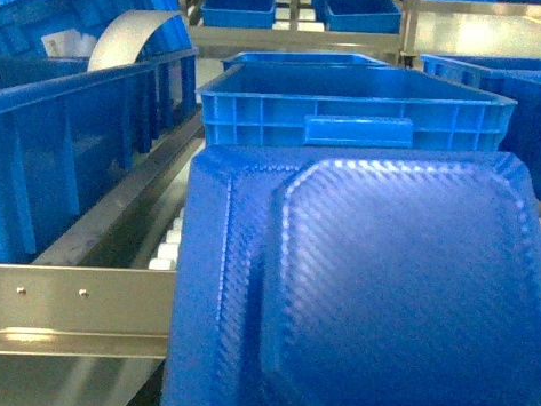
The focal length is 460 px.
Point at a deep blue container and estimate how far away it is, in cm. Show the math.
Pixel: (271, 104)
Opposite edges: (202, 103), (511, 109)
Span in pixels = √((511 − 202)² + (109 − 103)²) = 309 px
Physical span ≈ 30.1 cm
Distance = focal length × physical span / span in pixels = 460 × 30.1 / 309 = 44.8 cm
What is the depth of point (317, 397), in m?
0.062
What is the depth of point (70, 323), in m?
0.435
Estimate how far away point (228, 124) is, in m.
0.445
